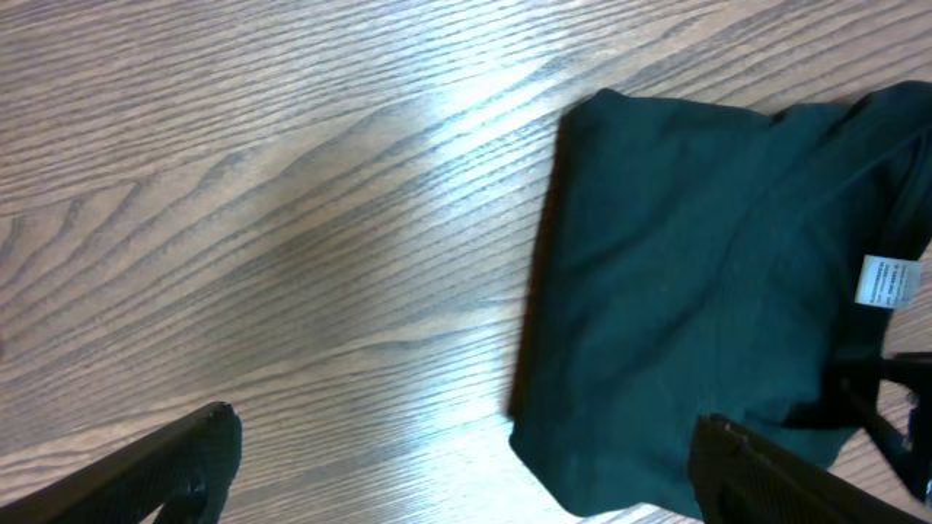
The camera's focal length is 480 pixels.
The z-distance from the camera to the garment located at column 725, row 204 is 272 millimeters.
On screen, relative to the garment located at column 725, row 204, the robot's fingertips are lower.
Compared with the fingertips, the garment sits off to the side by 150 millimeters to the right.
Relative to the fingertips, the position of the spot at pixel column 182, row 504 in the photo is lower.
